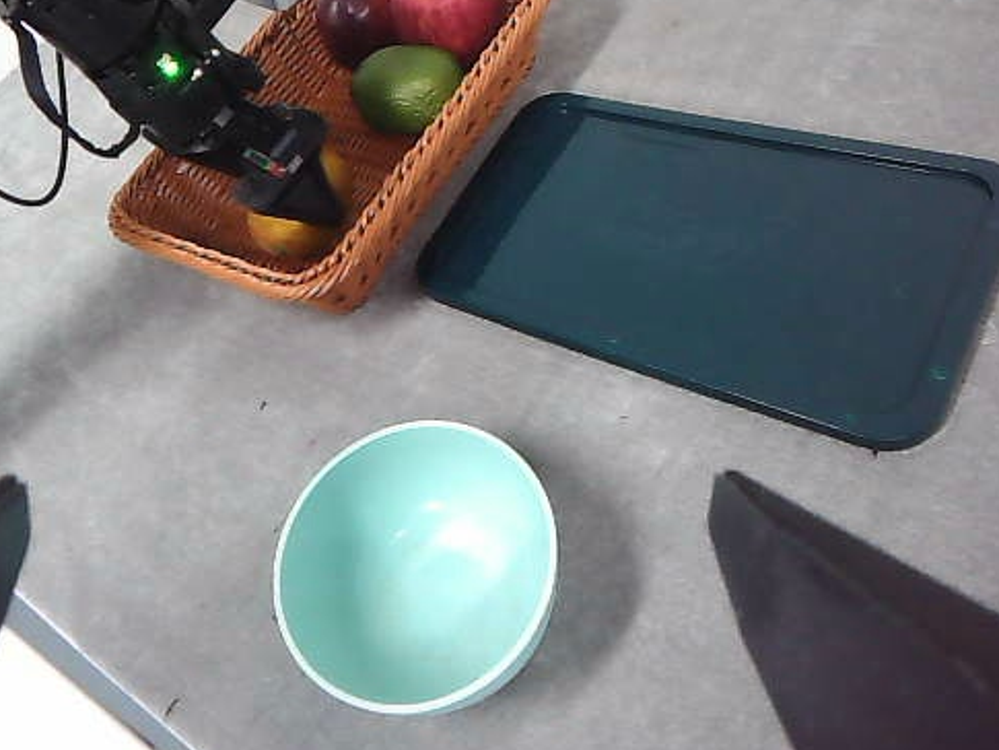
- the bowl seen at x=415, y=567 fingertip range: 12.6 inches
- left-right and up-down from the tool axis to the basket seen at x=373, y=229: 0.1 inches to the right and 3.1 inches down
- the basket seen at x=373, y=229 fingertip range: 14.4 inches
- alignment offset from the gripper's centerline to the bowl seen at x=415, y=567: 0.8 inches to the right and 8.1 inches down
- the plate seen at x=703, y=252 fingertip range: 15.4 inches
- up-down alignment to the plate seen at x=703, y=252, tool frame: 3.4 inches down
